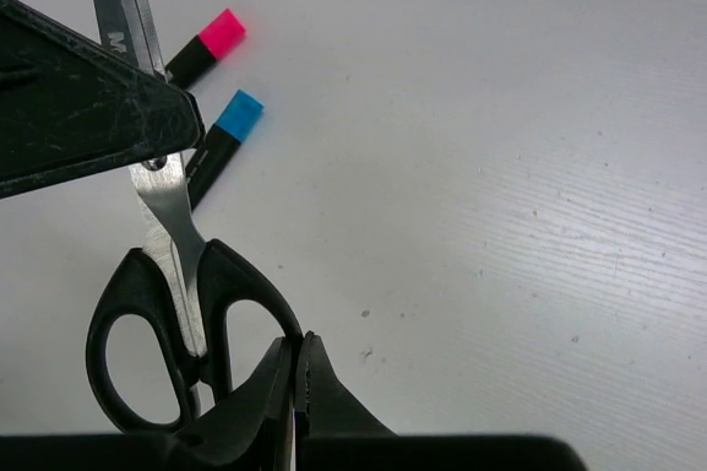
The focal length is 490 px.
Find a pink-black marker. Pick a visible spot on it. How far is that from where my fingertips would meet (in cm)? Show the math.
Where the fingertips would meet: pixel (300, 347), depth ≈ 14.9 cm
Pink-black marker: pixel (210, 47), depth ≈ 37.4 cm
Forward = object depth - fingertip depth = 37.4 - 14.9 = 22.5 cm
Right of the fingertips ≈ -7.8 cm
Down from the fingertips ≈ -20.4 cm
Straight-line distance = √(forward² + right² + down²) = √(22.5² + (-7.8)² + (-20.4)²) = 31.4 cm
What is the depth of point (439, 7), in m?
0.342
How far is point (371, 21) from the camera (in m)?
0.355
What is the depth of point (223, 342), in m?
0.144
